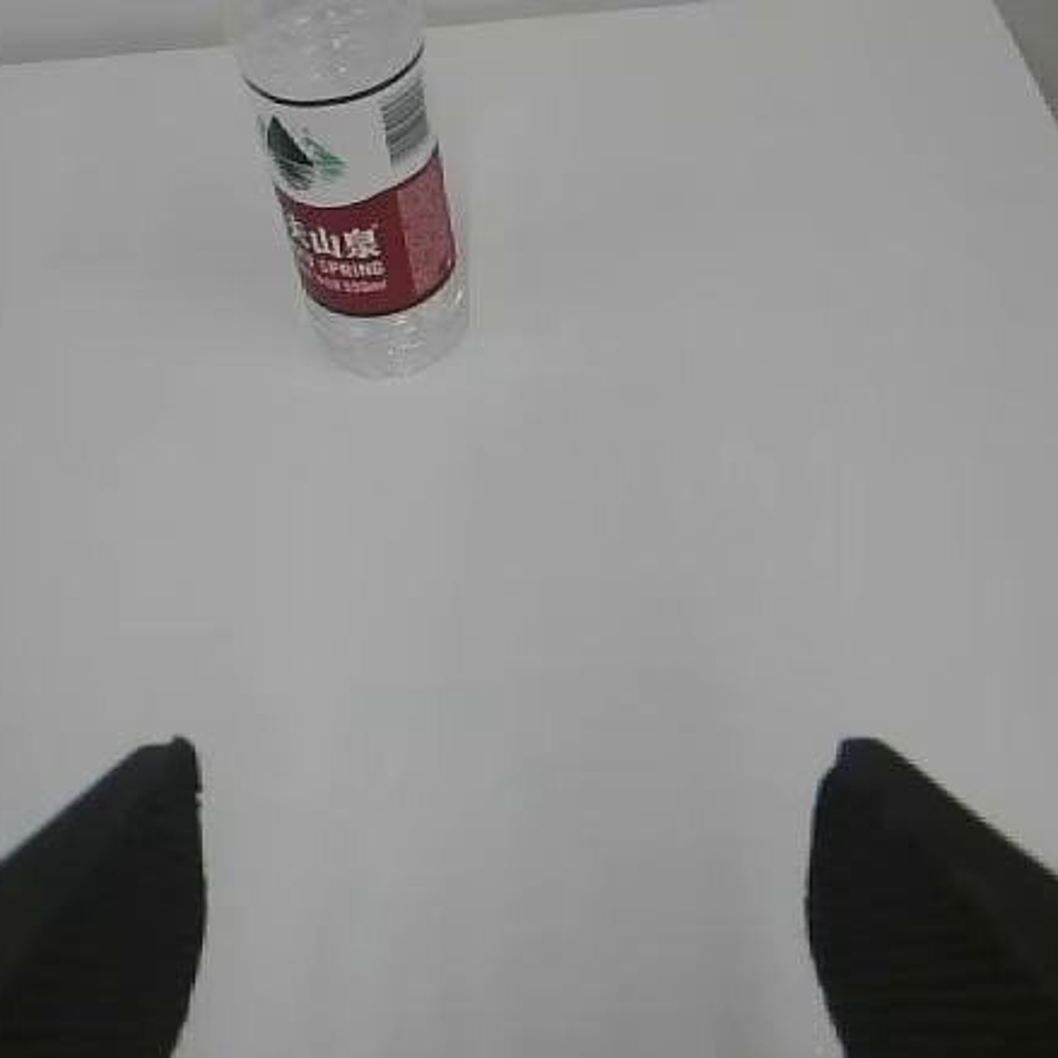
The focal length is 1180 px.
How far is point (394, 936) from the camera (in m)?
0.32
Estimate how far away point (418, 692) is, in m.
0.36
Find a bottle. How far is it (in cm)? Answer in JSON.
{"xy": [353, 196], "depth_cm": 38.1}
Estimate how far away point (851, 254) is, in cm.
45.8
